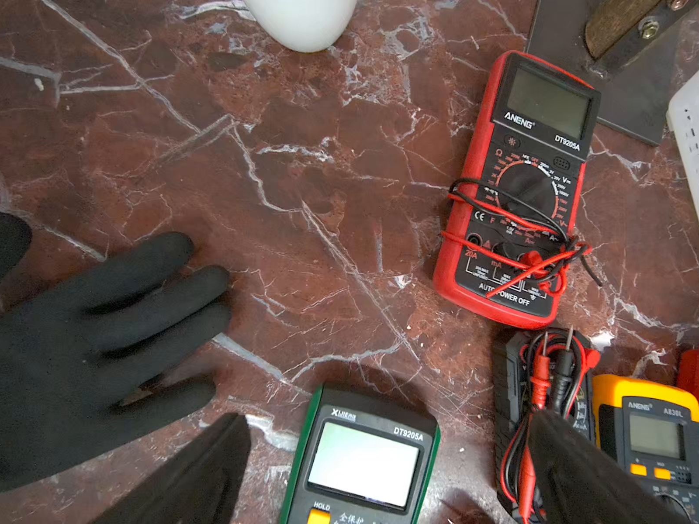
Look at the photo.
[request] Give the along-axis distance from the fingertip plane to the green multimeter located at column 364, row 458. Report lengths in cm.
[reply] 4.8 cm.
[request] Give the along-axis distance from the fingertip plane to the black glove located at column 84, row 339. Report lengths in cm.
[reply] 6.5 cm.
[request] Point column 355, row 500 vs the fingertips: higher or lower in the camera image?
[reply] Lower.
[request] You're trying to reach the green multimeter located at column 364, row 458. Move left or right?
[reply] Left.
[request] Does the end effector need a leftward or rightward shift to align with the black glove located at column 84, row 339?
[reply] Left.
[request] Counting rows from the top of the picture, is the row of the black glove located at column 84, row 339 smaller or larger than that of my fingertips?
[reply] Smaller.
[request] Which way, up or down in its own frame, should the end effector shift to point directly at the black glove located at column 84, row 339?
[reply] Down.
